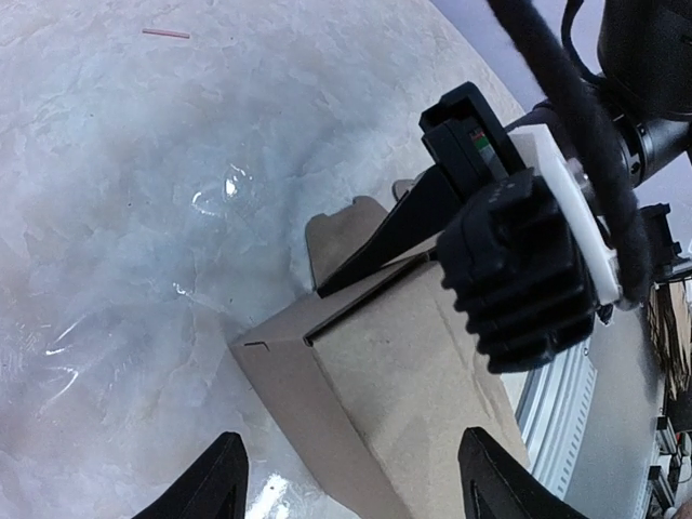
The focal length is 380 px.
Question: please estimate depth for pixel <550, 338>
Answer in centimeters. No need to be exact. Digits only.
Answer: 6

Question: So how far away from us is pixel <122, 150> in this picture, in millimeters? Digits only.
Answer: 187

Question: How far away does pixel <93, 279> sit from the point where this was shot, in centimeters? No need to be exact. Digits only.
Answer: 16

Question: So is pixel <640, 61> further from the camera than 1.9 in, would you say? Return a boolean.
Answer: True

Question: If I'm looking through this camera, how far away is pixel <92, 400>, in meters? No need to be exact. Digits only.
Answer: 0.15

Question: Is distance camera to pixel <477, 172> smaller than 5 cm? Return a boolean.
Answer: False

